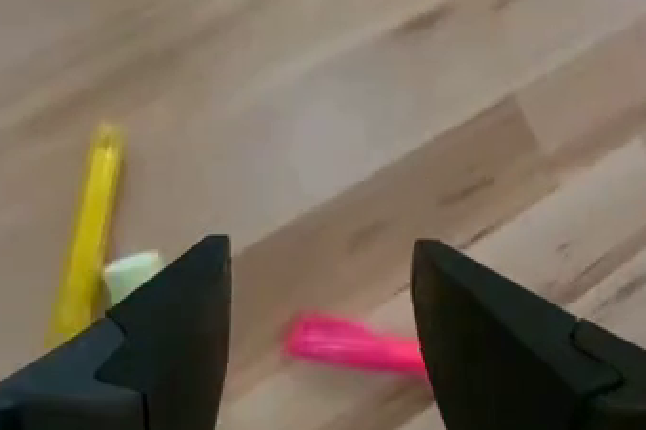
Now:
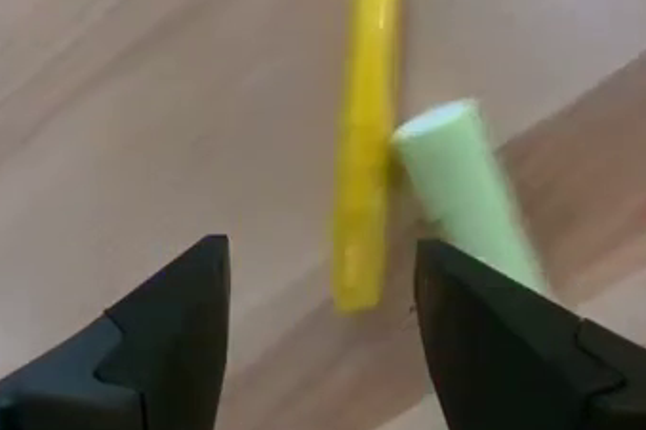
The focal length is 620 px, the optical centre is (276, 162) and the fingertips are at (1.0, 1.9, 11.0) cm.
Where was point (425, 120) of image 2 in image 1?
[128, 262]
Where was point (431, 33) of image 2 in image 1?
[139, 201]
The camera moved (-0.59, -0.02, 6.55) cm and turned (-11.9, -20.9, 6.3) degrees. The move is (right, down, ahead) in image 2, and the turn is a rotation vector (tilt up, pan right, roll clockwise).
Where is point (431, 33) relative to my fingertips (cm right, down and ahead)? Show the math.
Match in image 1: (139, 201)
Lens distortion: small
With the camera's turn undone = (139, 201) rotated by (11.9, 20.9, -6.3) degrees = (366, 73)
Disparity in x = 366 - 431 = -65 px
Pixels from centre = 366 - 276 = 90 px
Depth = (focal length * move right - pixels from centre * move ahead) / disparity = (620 * (-0.59) - 90 * 6.55) / (-65) = (-365.8 - 589.5) / (-65) = -955.3 / (-65) = 14.7 cm
Right of the camera = (x - centre x) * depth / focal length = (431 - 276) * 14.7 / 620 = 3.7 cm
Down from the camera = (y - centre y) * depth / focal length = (33 - 162) * 14.7 / 620 = -3.1 cm
Offset = (right, down, depth) - fingertips = (3.7, -3.1, 14.7) - (1.0, 1.9, 11.0) = (2.7, -5.0, 3.7) cm
Between the fingers? no
